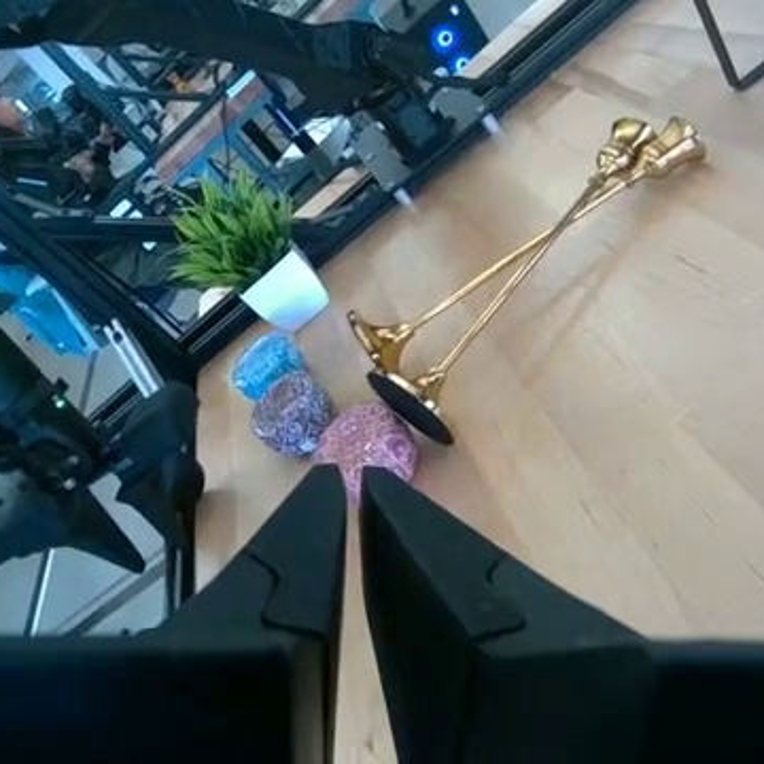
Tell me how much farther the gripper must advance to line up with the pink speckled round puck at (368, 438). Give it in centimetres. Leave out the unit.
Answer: 28.5
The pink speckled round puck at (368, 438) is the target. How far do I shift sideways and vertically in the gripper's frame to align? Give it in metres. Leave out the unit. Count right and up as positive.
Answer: [0.035, -0.127]
